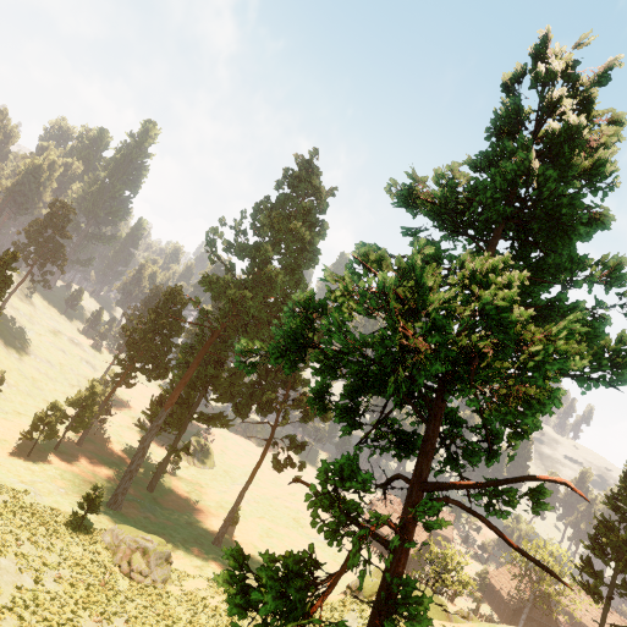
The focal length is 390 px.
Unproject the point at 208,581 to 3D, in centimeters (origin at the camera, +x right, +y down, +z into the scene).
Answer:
(-856, 2206, 3155)

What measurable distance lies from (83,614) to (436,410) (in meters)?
22.3

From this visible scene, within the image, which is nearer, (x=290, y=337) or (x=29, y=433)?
(x=290, y=337)

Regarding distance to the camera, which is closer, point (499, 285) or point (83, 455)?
point (499, 285)

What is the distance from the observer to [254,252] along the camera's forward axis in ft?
135

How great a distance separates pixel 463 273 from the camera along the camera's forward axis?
6.34 meters

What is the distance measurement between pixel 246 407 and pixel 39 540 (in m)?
19.8

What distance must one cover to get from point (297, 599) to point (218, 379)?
1752 inches

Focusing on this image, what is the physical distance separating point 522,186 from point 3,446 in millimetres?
51155

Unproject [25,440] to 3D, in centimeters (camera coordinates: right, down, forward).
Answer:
(-3183, 1423, 4412)

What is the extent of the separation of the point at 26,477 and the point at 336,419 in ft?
128

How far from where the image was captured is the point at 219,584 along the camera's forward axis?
629 centimetres

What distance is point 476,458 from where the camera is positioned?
9.63 metres

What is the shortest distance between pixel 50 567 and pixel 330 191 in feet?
129

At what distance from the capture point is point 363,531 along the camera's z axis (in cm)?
589

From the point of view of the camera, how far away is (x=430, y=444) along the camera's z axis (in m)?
8.73

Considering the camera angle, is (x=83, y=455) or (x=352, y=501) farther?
(x=83, y=455)

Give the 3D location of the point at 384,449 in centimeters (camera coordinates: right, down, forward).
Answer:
(233, 443, 1240)

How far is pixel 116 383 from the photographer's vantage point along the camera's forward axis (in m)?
53.7

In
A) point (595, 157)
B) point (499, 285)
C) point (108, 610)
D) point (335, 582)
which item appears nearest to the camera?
point (499, 285)

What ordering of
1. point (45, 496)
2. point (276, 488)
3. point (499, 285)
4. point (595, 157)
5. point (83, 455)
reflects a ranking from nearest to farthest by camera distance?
1. point (499, 285)
2. point (595, 157)
3. point (45, 496)
4. point (83, 455)
5. point (276, 488)

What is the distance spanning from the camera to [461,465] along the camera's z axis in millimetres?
9729

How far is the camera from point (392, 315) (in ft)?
20.8
